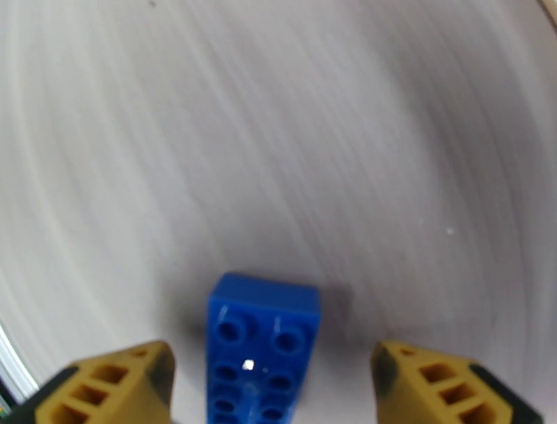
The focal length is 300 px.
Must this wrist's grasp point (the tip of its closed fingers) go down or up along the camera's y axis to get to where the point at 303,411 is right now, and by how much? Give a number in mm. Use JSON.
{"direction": "down", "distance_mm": 37}

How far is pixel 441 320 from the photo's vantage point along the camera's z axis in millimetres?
92

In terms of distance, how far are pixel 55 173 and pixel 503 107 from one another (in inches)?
7.19

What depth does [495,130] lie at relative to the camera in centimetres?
7.8

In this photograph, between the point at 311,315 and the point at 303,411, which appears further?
the point at 303,411

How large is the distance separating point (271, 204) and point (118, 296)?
7.3 cm

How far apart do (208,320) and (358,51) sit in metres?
0.093

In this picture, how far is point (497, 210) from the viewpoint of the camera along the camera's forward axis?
0.083 m

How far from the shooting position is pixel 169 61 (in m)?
0.084

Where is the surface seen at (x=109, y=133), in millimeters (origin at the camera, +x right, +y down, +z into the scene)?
(-61, -29, 90)

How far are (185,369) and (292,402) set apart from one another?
0.049m

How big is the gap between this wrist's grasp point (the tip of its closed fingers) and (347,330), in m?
0.025

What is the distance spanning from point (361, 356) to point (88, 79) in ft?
0.498

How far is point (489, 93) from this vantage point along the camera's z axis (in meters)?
0.076

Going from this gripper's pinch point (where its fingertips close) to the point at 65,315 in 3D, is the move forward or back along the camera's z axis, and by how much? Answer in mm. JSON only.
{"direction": "forward", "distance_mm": 18}

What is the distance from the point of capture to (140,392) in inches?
2.45

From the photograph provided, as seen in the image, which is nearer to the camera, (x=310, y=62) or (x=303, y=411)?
(x=310, y=62)

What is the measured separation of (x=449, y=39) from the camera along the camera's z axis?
74 mm

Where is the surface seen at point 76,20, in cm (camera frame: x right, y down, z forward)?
(-9.1, -8.8, 8.2)

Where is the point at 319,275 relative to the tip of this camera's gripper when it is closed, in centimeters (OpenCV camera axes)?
(1.2, -2.9, 0.3)

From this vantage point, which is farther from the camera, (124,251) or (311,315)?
(124,251)

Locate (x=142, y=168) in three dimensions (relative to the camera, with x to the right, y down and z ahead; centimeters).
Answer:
(-4.6, -1.6, 9.1)

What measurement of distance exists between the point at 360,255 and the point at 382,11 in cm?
8.4

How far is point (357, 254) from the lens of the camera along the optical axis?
0.090 meters

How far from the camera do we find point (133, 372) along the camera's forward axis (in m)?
0.065
